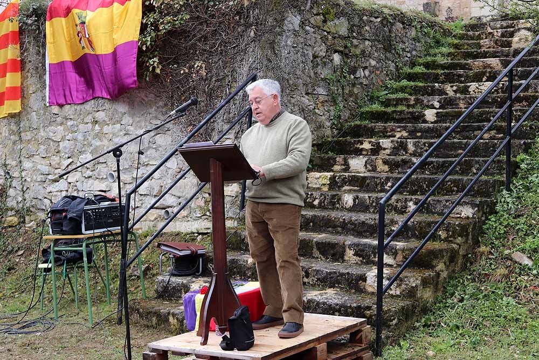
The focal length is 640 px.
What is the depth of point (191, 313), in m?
4.35
